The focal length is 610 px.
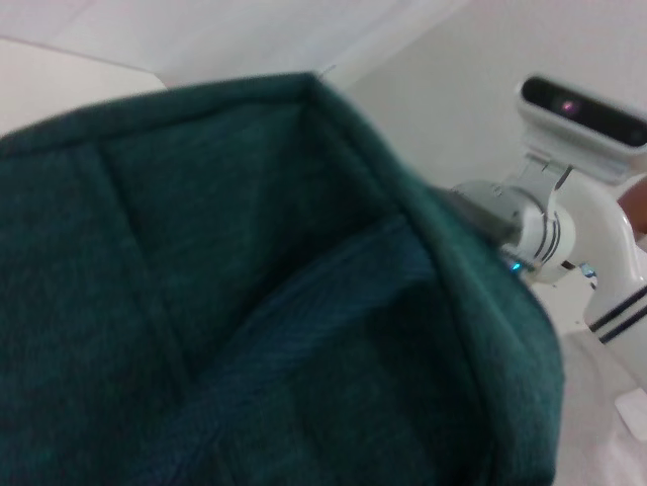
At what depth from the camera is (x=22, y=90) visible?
19.59 inches

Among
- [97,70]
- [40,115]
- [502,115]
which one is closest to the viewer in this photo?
[40,115]

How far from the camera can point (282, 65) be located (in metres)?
1.026

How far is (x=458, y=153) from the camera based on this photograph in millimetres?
1527

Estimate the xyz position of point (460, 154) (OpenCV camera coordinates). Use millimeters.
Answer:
(354, -226, 1527)

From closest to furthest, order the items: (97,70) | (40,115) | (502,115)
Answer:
(40,115)
(97,70)
(502,115)

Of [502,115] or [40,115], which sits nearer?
[40,115]

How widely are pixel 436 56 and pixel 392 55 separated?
10.4 centimetres

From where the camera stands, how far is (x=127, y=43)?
2.119 feet

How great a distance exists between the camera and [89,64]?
628mm

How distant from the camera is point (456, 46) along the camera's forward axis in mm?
1477

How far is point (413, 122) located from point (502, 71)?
0.235 m

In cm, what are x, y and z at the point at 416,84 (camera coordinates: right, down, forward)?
(24.1, -39.3, 150.6)

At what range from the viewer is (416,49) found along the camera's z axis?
1489 mm

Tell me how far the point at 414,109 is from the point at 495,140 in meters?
0.210

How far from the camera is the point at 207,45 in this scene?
768 millimetres

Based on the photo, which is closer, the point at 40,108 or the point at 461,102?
the point at 40,108

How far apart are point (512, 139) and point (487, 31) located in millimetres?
259

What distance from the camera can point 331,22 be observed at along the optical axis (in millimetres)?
961

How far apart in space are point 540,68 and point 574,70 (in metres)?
0.077

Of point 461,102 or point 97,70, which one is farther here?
point 461,102

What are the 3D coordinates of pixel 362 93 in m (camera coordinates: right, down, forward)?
(0.111, -0.376, 1.522)

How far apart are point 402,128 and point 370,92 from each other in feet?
0.387
